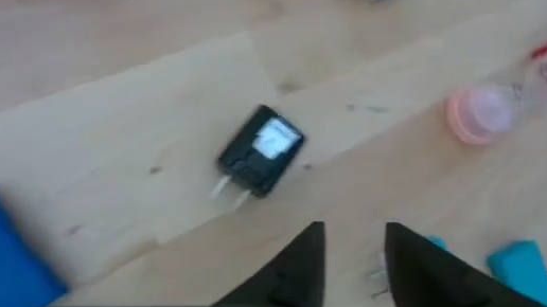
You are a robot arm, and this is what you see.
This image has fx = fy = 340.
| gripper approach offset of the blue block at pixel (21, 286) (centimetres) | 2.2 |
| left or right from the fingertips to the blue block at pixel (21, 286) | left |
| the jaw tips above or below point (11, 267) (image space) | above |
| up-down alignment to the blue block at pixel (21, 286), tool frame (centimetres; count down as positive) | 3.8 |
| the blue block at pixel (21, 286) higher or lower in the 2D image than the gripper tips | lower |
